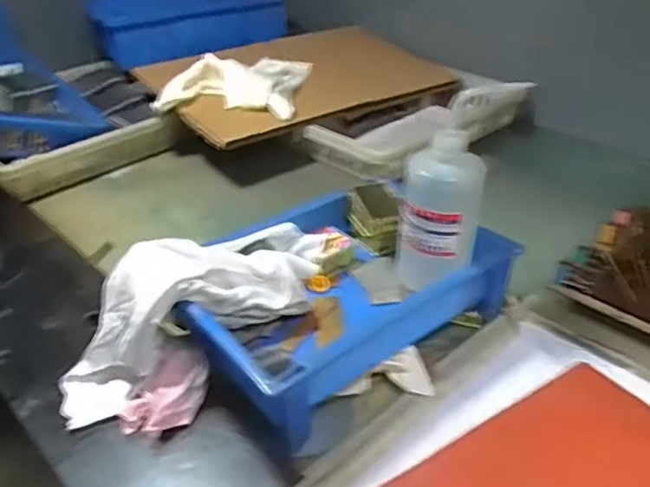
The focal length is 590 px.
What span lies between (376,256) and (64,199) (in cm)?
49.2

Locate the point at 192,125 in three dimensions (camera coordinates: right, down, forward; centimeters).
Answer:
(-19.6, -17.5, 88.2)

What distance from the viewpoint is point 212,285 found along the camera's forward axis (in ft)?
1.76

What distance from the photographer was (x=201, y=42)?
126.3 cm

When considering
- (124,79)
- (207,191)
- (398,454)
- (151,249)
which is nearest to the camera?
(398,454)

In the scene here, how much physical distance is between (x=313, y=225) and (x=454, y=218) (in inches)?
6.96

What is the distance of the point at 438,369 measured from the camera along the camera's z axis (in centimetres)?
56.5

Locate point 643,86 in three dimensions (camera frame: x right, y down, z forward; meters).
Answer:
(0.773, -0.382, 1.443)

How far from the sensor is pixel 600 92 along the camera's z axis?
4.837 ft

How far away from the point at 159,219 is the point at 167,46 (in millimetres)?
519

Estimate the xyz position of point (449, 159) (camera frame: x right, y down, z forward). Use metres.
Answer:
(0.114, -0.077, 0.547)

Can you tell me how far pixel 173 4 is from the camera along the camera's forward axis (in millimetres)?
1167

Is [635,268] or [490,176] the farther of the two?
[490,176]

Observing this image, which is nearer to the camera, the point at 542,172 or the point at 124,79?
the point at 542,172

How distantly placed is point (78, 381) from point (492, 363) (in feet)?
1.29

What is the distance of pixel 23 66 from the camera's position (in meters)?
1.15

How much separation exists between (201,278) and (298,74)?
624mm

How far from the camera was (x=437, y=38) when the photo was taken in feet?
4.74

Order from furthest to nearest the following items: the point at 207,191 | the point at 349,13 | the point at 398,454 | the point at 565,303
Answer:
1. the point at 349,13
2. the point at 207,191
3. the point at 565,303
4. the point at 398,454

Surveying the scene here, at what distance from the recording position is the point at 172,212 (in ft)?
2.91

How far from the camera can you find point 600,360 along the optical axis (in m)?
0.58

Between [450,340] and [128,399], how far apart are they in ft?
1.05

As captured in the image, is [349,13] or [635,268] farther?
[349,13]
